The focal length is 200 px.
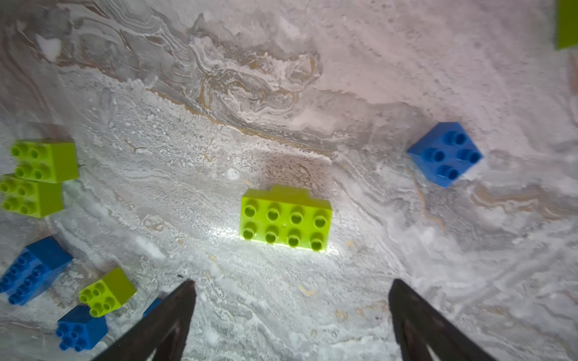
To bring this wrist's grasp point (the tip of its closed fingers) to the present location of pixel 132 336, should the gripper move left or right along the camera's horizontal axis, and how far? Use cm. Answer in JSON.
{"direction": "left", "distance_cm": 5.1}

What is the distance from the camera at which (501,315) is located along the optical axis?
0.620ft

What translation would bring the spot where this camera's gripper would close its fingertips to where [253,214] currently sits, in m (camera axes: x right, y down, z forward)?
(-0.026, -0.026, 0.046)

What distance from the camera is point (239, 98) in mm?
165

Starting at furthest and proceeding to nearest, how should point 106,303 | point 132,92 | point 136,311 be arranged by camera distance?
point 136,311
point 106,303
point 132,92

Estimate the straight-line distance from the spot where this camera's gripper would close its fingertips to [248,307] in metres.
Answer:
0.143

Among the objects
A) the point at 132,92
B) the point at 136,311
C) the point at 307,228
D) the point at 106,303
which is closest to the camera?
the point at 307,228

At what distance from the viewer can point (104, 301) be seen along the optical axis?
195 mm

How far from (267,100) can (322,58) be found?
0.051 meters

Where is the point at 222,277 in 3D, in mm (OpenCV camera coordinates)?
(-67, 95, 204)

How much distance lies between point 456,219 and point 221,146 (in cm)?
20.9

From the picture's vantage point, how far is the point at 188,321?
9.4 cm

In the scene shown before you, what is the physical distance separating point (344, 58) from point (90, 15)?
20.3 cm

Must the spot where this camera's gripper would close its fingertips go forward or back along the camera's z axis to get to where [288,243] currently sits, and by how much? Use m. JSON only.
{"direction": "forward", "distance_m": 0.046}

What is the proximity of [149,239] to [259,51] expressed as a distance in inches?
7.62

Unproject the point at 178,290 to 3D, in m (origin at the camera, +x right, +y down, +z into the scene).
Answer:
(-0.048, 0.046, 0.088)

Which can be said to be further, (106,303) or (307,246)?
(106,303)

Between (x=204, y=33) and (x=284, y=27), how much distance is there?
2.43 inches

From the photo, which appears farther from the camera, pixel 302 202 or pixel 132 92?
pixel 132 92

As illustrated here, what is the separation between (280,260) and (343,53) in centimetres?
17.3

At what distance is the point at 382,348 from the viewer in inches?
8.16

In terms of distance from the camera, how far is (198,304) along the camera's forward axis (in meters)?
0.214

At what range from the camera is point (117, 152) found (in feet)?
0.602

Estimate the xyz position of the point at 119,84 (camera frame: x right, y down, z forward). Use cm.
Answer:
(-14.3, -7.2, 17.0)

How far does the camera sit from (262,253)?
194mm

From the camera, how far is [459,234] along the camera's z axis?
0.175 metres
